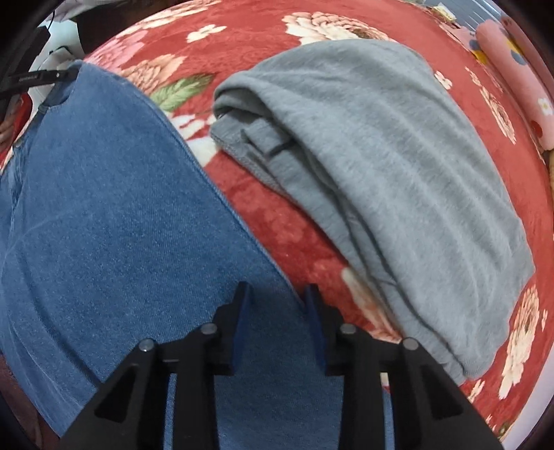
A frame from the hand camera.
If you stretched a string from the denim @ (114, 215) straight to the spot at (152, 260), how long would it be?
4.4 centimetres
At what distance from the camera does the denim @ (114, 215) appear?
11.2 centimetres
How far is the spot at (294, 410) from where the picture was taken?
10.8 centimetres
i need the depth for the spot at (429, 291)
10.3 centimetres
How far off is the spot at (231, 366) from whoever took this picture?
6.1 centimetres
From where the camera is, is the spot at (142, 371) the more distant one compared to the spot at (144, 166)?
no
How far back from the lens is the spot at (192, 268)?
12.6 centimetres
